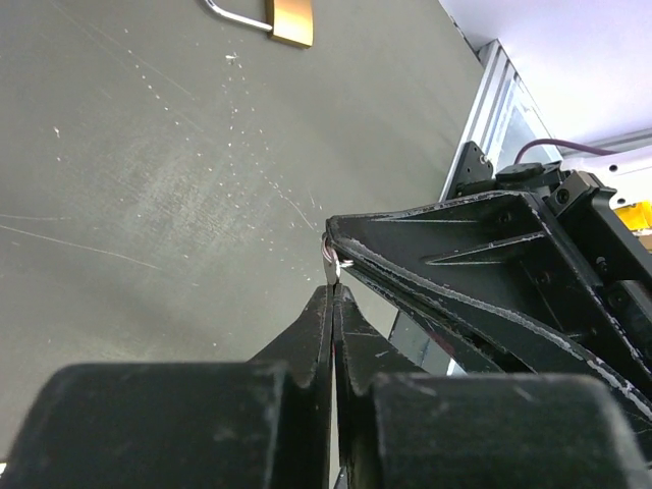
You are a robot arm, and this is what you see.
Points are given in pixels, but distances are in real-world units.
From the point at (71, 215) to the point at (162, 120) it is 10.2 centimeters.
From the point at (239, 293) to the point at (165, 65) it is 20.1 centimeters.
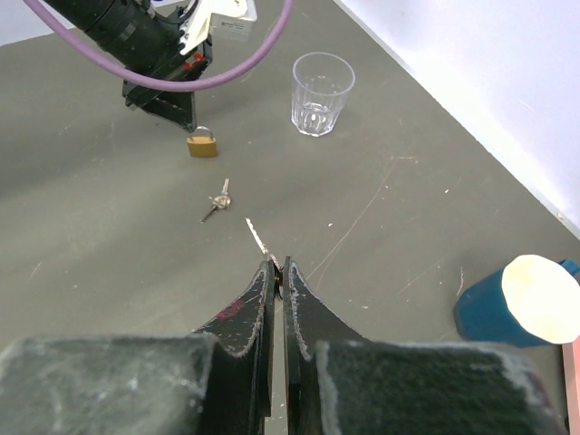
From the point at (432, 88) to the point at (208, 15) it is 44.9 centimeters.
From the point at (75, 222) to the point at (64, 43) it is 33.5 centimeters.
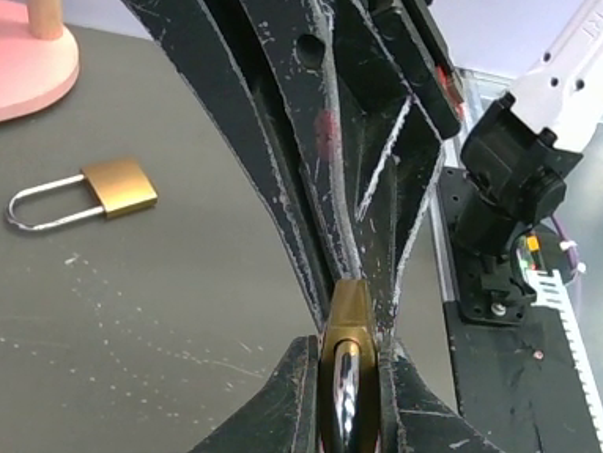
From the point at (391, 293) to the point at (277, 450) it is 9.7 centimeters.
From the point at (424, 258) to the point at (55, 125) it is 36.5 centimeters.
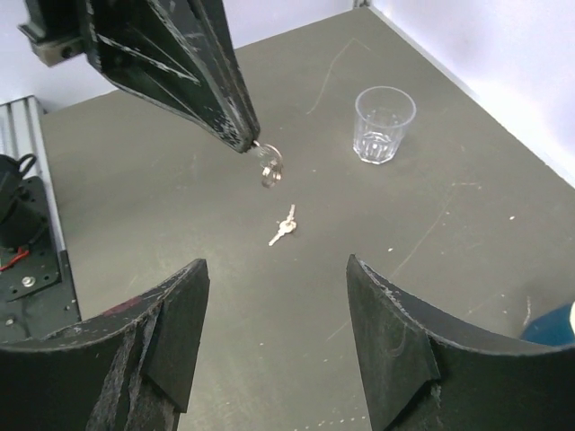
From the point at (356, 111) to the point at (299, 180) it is 13.0 centimeters.
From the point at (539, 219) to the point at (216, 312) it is 46.8 centimeters.
